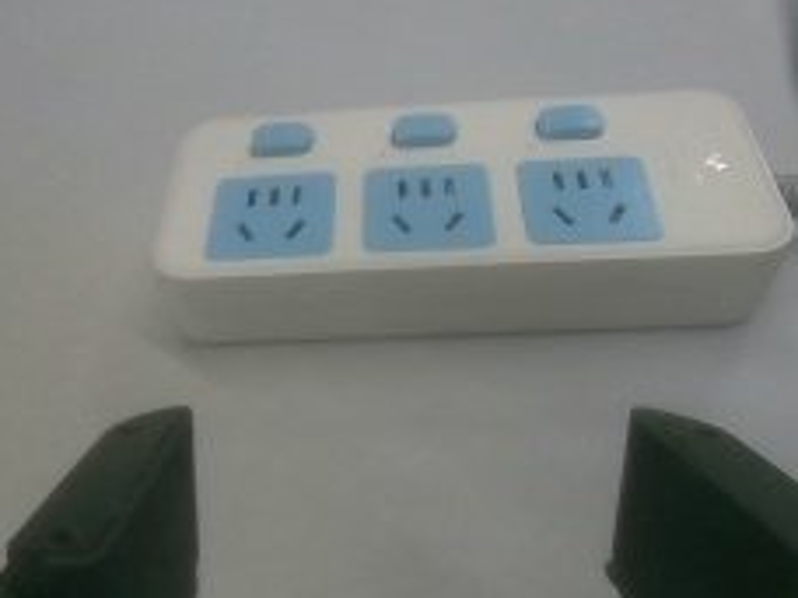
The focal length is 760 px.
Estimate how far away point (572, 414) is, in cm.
19.9
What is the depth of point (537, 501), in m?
0.185
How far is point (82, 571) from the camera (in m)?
0.067
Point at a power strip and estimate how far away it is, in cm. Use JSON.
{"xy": [572, 211], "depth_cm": 19.9}
